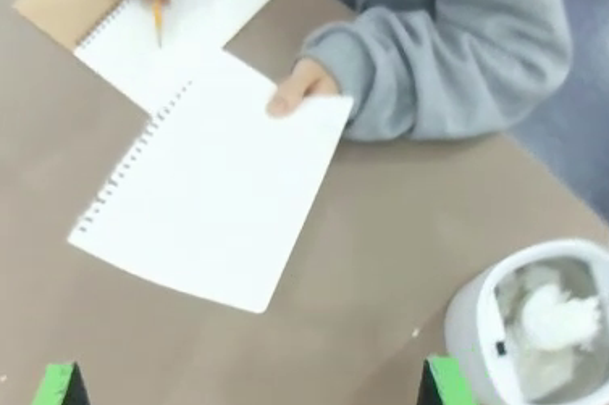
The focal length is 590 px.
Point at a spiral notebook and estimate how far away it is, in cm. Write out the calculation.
Pixel: (201, 210)
Edges: (136, 141), (307, 214)
Apparent size = √((307 − 136)² + (214 − 141)²) = 186 px
Real size ≈ 13.4 cm
Depth = focal length × real size / apparent size = 590 × 13.4 / 186 = 42.5 cm
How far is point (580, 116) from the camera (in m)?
1.558
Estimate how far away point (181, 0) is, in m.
0.633
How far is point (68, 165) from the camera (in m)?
0.595
